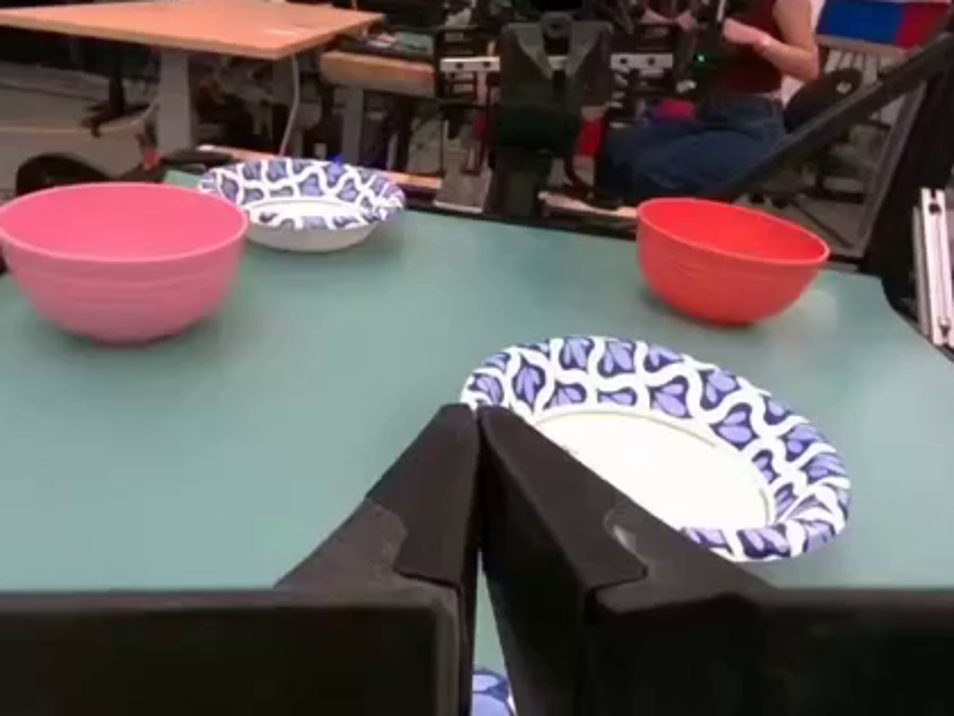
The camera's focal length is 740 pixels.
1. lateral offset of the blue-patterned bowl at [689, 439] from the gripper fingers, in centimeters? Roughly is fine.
Right 15 cm.
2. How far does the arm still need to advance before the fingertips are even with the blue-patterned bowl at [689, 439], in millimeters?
265 mm.
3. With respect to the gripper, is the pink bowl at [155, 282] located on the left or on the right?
Left.
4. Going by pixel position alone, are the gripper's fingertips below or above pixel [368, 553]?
Above.
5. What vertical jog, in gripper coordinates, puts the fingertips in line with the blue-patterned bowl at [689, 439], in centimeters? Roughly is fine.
Down 15 cm.
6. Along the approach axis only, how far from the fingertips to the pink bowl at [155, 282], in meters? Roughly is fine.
0.29 m.
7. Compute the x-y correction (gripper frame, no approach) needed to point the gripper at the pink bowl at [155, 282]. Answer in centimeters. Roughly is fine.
Left 15 cm, down 7 cm.
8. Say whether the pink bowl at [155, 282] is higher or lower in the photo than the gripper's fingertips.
Higher.
